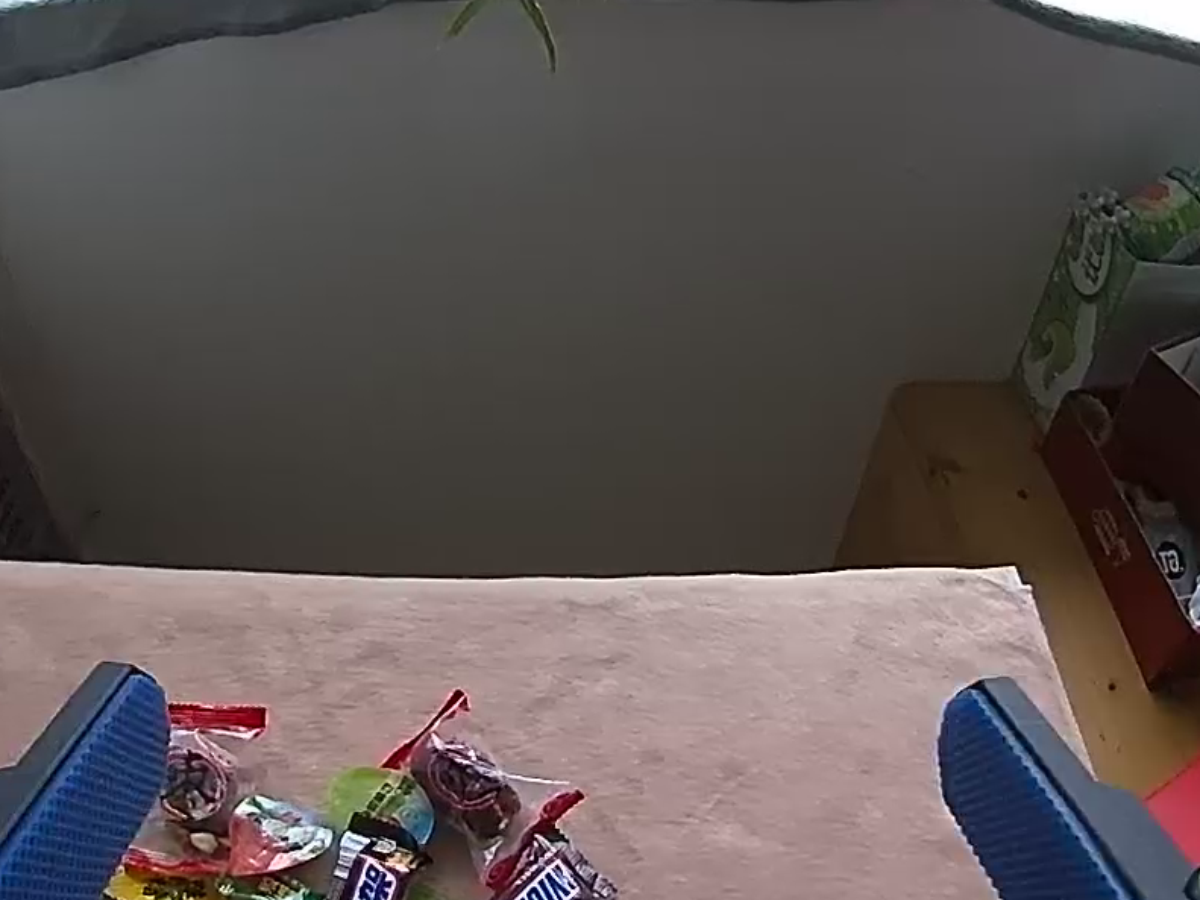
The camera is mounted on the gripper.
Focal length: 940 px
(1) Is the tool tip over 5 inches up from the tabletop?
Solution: Yes.
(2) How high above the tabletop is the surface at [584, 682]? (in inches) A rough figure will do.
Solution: 0 inches.
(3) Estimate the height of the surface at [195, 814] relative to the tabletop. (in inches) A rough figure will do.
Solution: 1 inch.
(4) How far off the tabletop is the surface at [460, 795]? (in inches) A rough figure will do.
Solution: 1 inch.
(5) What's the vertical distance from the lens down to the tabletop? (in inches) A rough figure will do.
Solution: 15 inches.
